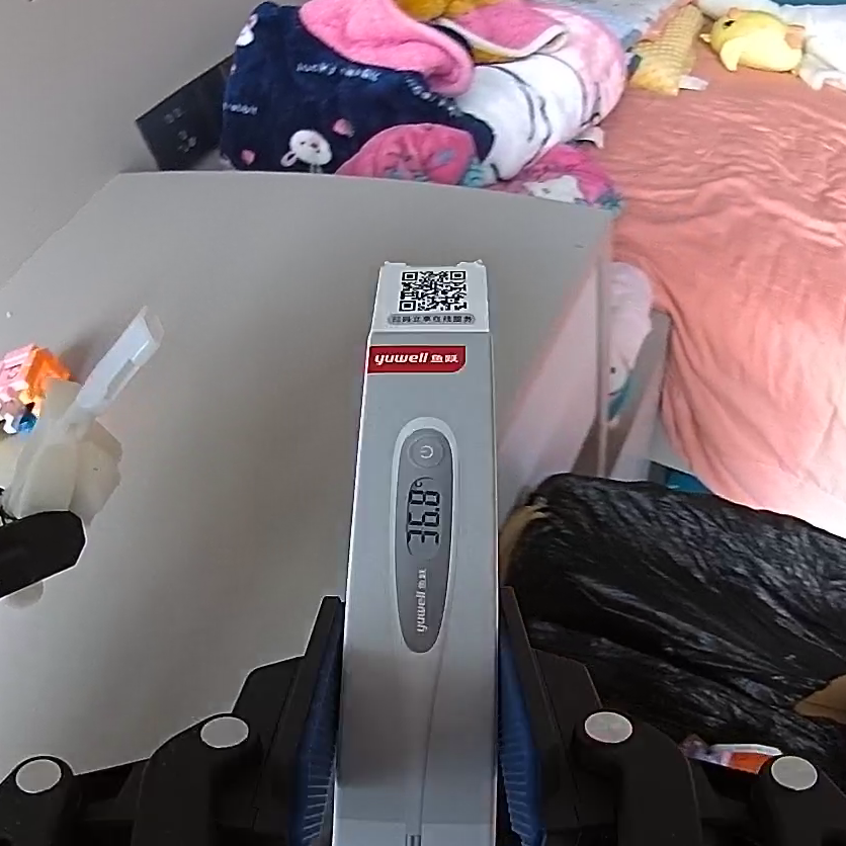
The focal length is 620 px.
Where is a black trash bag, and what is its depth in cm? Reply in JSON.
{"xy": [706, 615], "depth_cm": 35.8}
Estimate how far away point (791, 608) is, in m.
0.303
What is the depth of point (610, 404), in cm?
53.3
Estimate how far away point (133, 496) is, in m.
0.284
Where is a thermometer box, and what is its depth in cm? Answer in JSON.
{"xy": [414, 788], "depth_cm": 9.2}
